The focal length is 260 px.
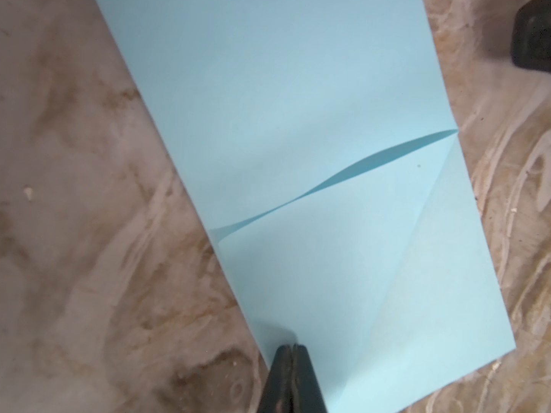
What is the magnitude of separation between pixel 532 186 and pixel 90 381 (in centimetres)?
18.2

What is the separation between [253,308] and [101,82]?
0.083 meters

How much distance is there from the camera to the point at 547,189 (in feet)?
0.328

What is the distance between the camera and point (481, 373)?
10.5 centimetres

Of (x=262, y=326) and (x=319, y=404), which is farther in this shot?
(x=262, y=326)

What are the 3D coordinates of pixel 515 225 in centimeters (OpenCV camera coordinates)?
(10.1, 0.8, 10.0)

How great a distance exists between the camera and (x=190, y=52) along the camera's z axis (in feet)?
0.275

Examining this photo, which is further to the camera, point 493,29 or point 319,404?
point 493,29

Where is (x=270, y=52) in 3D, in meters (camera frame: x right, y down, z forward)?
(-0.001, -0.047, 0.086)

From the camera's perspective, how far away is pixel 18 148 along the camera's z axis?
0.271 ft

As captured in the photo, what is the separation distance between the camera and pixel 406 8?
89mm

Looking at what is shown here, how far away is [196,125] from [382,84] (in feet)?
0.215

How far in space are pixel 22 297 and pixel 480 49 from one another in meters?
0.177

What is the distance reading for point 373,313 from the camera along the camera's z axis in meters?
0.097

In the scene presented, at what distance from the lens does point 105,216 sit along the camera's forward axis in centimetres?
8.6

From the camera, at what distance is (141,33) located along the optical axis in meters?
0.083

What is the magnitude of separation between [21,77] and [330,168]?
9.6cm

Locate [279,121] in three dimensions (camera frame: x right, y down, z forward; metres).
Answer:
(0.002, -0.027, 0.088)

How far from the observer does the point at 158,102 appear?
85 mm

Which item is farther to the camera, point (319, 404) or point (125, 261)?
point (125, 261)

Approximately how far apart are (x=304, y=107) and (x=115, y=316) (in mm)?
91
